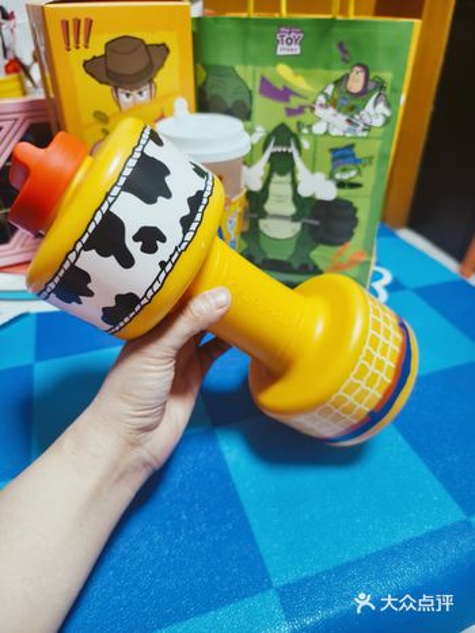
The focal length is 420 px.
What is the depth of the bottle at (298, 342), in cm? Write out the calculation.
Opposite edges: (10, 171), (415, 380)
Actual size: about 29.2 cm
Size in the image = sqrt((415 - 10)^2 + (380 - 171)^2) = 456 px
Distance = focal length * actual size / size in the image = 420 * 29.2 / 456 = 26.9 cm
